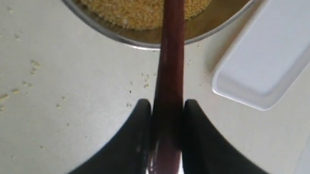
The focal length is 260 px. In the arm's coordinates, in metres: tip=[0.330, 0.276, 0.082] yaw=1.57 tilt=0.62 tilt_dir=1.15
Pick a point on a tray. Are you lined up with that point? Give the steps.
Tray: pixel (286, 50)
Spot straight below the gripper: (97, 34)
Offset right in the image ≈ 0.249 m
Offset up in the image ≈ -0.100 m
Image right, in the arm's axes = (cos(yaw), sin(yaw)) = (cos(1.57), sin(1.57)) = (0.001, 1.000)
Image up, in the arm's axes = (-sin(yaw), cos(yaw)) = (-1.000, 0.001)
Move = offset right × image right + offset up × image up = 0.249 × (0.001, 1.000) + (-0.100) × (-1.000, 0.001) = (0.100, 0.249) m
Goal = tip + move = (0.330, 0.276) + (0.100, 0.249) = (0.430, 0.525) m
Length of the move = √(0.100² + 0.249²) = 0.268 m
Lined up (within 0.02 m)? 0.268 ≥ 0.02, so no
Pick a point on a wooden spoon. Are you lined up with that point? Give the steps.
Wooden spoon: pixel (171, 39)
Spot straight below the gripper: (97, 34)
Offset right in the image ≈ 0.005 m
Offset up in the image ≈ 0.039 m
Image right, in the arm's axes = (cos(yaw), sin(yaw)) = (cos(1.57), sin(1.57)) = (0.001, 1.000)
Image up, in the arm's axes = (-sin(yaw), cos(yaw)) = (-1.000, 0.001)
Move = offset right × image right + offset up × image up = 0.005 × (0.001, 1.000) + 0.039 × (-1.000, 0.001) = (-0.039, 0.005) m
Goal = tip + move = (0.330, 0.276) + (-0.039, 0.005) = (0.291, 0.281) m
Length of the move = √((-0.039)² + 0.005²) = 0.039 m
Lined up (within 0.02 m)? 0.039 ≥ 0.02, so no
